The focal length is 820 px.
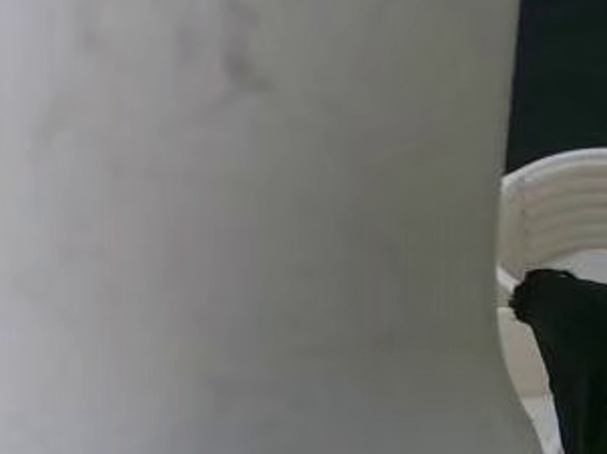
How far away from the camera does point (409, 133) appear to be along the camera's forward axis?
0.06 metres

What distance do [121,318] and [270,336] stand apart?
11mm

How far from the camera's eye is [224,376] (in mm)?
57

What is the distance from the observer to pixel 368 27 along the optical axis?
6.0cm

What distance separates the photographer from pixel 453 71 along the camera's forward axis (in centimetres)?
6.2

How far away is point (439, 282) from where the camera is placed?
6.2cm

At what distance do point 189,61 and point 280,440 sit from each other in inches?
1.09

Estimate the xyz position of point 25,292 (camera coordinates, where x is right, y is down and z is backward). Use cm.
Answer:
(-2.0, 0.5, -5.9)

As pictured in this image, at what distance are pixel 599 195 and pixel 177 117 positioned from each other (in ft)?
0.61

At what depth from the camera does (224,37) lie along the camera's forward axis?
5.9cm

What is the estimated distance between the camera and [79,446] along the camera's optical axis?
57mm

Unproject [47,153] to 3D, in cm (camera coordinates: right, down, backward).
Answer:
(-1.9, -0.6, -6.1)

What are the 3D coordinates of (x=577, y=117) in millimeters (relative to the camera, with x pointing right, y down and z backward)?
(94, -38, -290)

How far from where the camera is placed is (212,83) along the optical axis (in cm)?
5.9

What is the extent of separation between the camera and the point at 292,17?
59 mm
